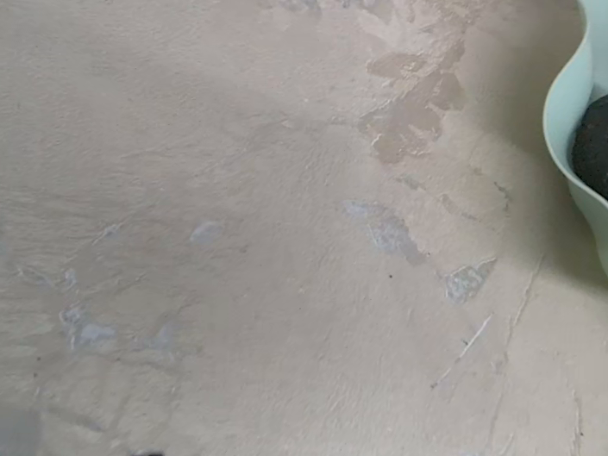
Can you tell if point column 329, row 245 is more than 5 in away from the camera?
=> Yes.
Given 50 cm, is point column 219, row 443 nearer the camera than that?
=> Yes.
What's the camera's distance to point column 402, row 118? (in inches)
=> Roughly 10.0 in.
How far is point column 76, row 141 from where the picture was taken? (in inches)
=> 8.8 in, roughly.
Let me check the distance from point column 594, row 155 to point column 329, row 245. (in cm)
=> Looks like 11.6 cm.
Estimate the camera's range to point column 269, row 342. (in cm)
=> Close to 22.3 cm.
